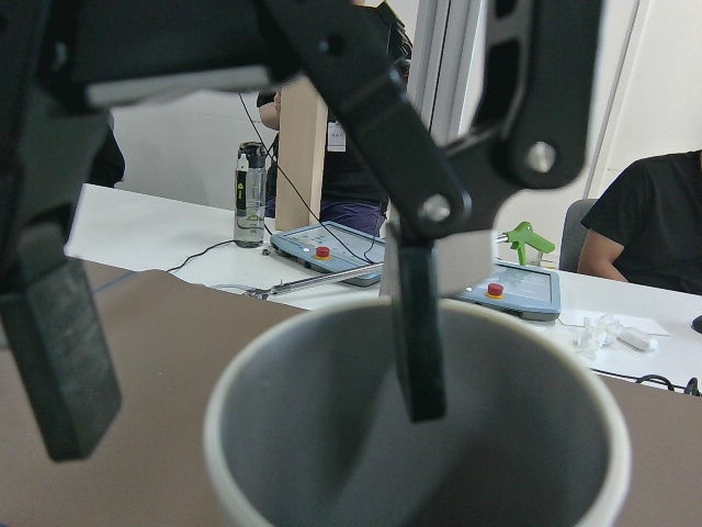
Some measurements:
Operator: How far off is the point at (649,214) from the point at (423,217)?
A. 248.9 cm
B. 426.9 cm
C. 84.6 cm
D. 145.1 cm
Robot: D.
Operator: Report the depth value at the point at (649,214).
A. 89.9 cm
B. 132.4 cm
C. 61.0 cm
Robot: B.
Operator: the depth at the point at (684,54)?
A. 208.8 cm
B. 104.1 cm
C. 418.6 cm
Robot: A.
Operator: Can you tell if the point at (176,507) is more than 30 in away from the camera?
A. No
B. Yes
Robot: A.
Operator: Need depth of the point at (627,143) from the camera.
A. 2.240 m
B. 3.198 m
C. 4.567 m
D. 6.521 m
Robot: A.
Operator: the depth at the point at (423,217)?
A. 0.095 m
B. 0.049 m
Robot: A.
